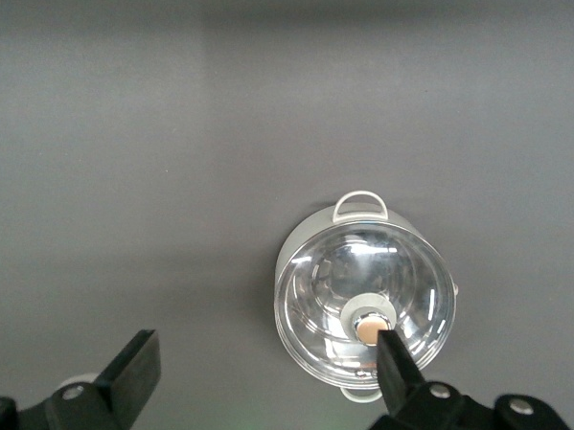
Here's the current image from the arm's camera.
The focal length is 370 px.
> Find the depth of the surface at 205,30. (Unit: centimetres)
55.0 cm or so.
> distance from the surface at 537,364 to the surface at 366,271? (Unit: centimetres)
Estimated: 35.8 cm.
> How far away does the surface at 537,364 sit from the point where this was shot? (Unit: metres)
The surface at 537,364 sits about 0.647 m away.
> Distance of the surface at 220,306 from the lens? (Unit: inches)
The camera is 24.9 in from the surface at 220,306.
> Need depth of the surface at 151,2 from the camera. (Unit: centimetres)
54.3 cm, roughly.
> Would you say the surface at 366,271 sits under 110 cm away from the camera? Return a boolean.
true
